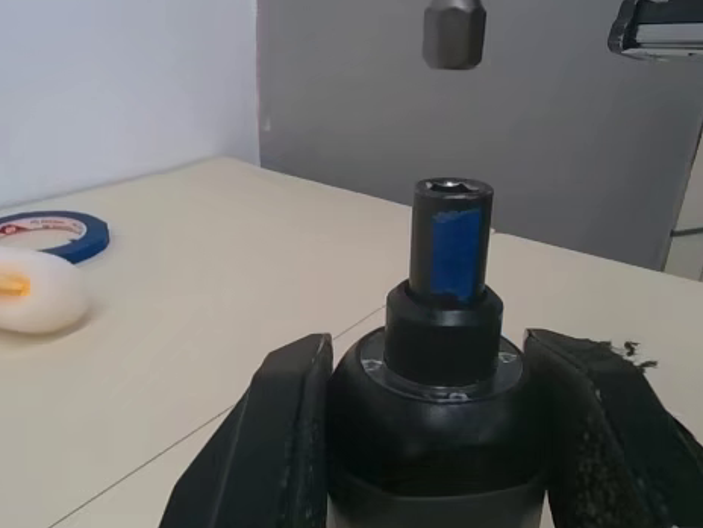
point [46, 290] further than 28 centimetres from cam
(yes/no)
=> Yes.
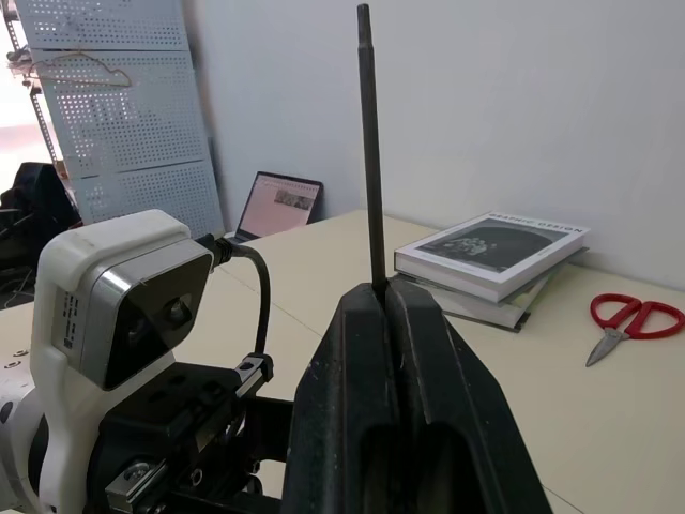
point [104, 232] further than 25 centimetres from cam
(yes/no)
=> No.
